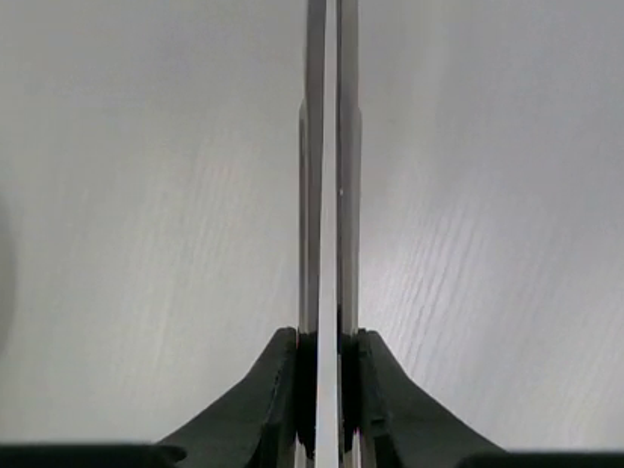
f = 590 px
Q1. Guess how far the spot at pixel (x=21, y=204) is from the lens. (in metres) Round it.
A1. 0.27 metres

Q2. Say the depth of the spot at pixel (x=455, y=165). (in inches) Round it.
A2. 10 inches

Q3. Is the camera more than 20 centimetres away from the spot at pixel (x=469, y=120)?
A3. yes

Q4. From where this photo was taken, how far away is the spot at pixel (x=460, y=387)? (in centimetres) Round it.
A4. 27 centimetres

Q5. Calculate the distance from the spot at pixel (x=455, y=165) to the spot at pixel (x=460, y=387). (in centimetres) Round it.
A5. 10 centimetres

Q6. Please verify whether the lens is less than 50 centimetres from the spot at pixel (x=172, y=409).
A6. yes

